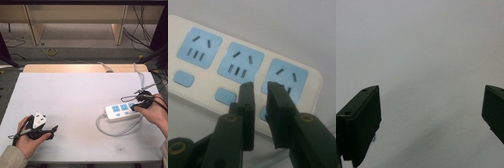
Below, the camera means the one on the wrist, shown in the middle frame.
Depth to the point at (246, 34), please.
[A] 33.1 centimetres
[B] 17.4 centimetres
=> [B] 17.4 centimetres
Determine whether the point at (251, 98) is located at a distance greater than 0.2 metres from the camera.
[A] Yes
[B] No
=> [B] No
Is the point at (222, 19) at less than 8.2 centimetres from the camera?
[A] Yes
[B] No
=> [B] No
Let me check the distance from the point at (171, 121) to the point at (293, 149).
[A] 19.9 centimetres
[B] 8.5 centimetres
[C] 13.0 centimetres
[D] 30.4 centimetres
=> [C] 13.0 centimetres
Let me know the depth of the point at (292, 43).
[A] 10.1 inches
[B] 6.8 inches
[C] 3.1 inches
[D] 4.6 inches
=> [B] 6.8 inches
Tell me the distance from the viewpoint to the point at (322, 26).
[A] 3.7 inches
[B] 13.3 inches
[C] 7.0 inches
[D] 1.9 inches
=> [C] 7.0 inches
